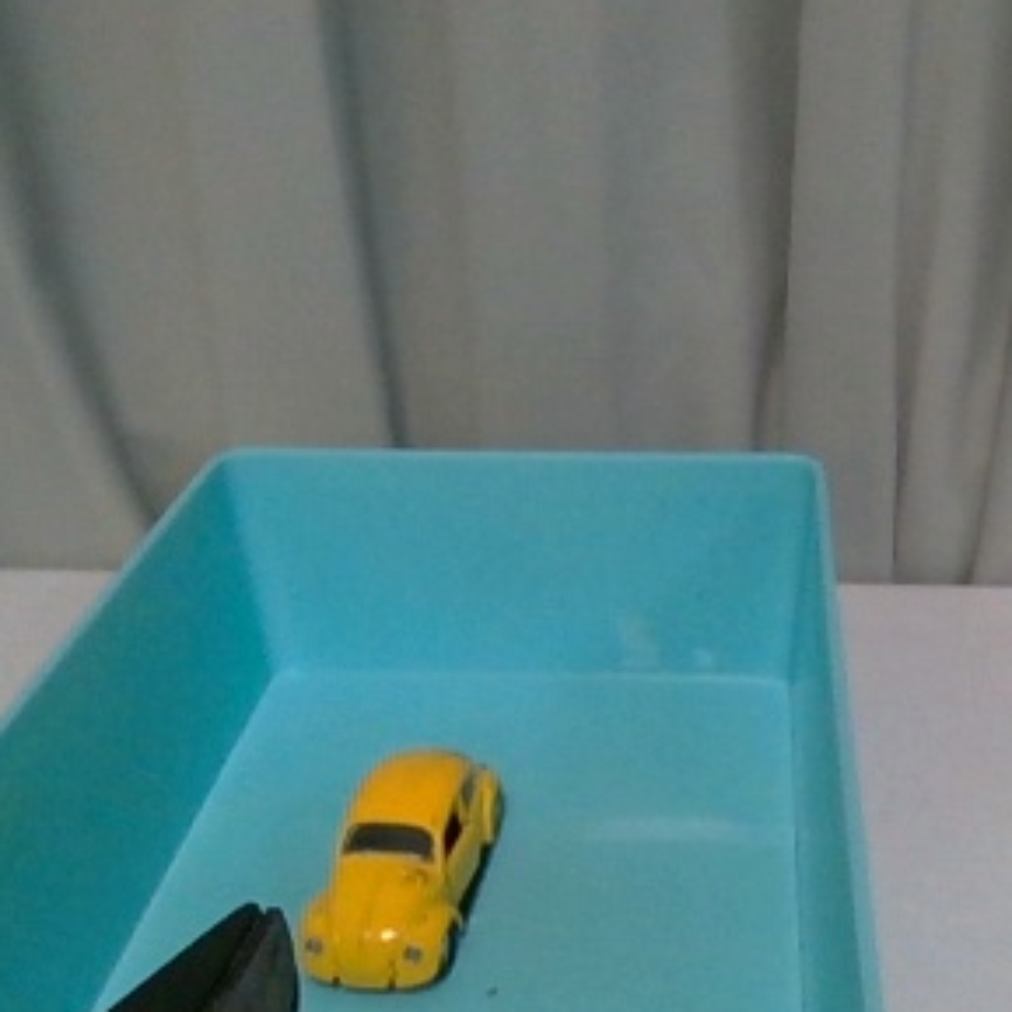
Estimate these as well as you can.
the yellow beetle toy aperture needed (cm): 4
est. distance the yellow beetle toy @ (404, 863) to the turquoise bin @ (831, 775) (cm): 14
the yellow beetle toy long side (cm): 8
